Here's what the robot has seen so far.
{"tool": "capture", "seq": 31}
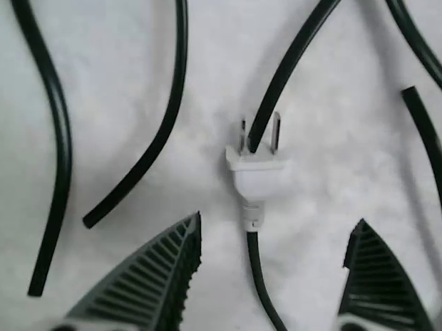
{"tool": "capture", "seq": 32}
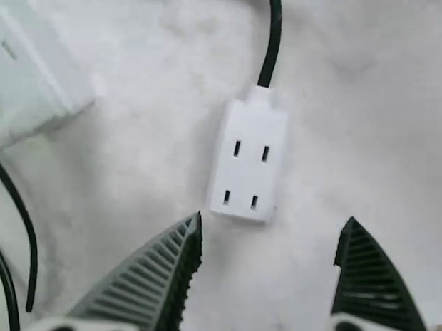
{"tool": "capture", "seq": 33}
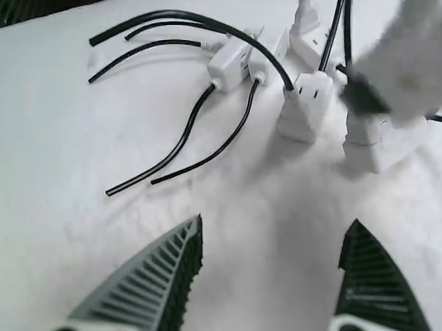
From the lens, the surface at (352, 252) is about 4.1 inches away.
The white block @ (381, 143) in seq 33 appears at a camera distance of 7.2 inches.
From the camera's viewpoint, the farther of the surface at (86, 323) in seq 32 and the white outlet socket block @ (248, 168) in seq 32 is the white outlet socket block @ (248, 168) in seq 32.
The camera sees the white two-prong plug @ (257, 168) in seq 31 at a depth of 4.7 inches.
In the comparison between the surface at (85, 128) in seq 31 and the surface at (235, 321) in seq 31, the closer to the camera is the surface at (85, 128) in seq 31.
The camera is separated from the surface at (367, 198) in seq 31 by 5.6 inches.
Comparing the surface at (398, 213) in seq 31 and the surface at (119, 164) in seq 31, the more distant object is the surface at (398, 213) in seq 31.
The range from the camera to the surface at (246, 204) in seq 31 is 5.3 inches.
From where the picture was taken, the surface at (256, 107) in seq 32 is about 5.7 inches away.
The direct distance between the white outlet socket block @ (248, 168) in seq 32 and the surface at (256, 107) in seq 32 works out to 1.1 inches.
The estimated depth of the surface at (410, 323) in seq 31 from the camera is 2.9 inches.
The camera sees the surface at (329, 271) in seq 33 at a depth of 7.6 inches.
